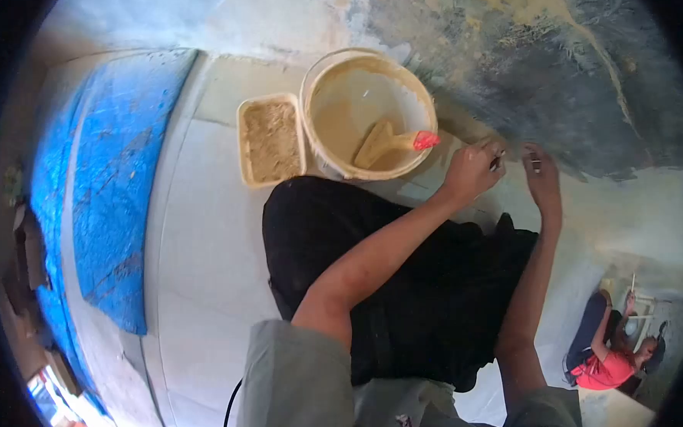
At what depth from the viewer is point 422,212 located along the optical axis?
34.0 centimetres

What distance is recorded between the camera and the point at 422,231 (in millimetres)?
329

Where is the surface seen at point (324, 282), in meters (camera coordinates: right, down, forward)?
(-0.022, 0.086, 0.285)

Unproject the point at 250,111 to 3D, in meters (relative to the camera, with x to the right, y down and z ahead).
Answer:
(-0.177, -0.198, 0.404)

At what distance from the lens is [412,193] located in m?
0.477

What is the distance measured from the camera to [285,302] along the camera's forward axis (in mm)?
330

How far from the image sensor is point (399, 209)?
0.349 meters

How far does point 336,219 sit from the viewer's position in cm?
32.1

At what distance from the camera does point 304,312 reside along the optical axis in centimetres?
25.5

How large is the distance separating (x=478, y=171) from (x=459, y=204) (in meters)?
0.061

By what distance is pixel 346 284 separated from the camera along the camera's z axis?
27.5cm

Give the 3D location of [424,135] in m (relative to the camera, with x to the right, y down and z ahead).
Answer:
(0.112, -0.107, 0.296)

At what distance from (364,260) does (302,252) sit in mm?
85

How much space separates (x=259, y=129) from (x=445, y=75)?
1.153 ft

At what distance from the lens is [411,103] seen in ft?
1.142
